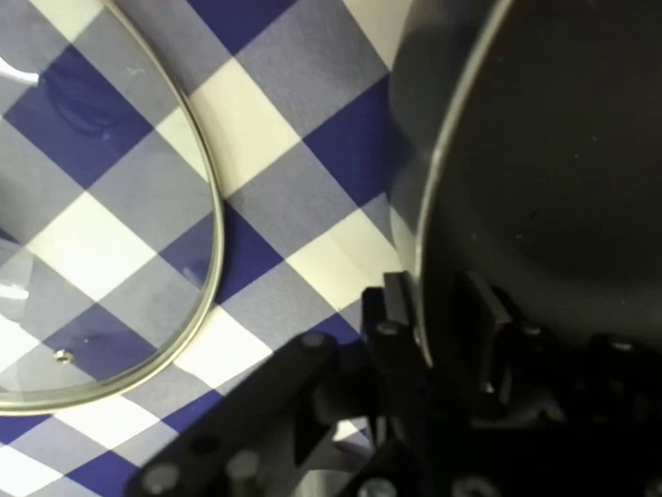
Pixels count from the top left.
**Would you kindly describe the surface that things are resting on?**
They are resting on a checkered cloth.

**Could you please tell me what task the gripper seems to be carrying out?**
Gripping a container's rim

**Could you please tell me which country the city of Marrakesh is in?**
Morocco

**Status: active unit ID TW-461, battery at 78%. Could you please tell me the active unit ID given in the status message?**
The active unit ID is TW-461.

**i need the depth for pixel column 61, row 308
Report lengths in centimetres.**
26.4

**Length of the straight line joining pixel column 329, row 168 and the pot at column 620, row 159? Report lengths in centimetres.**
11.7

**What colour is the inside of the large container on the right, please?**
Black or very dark grey

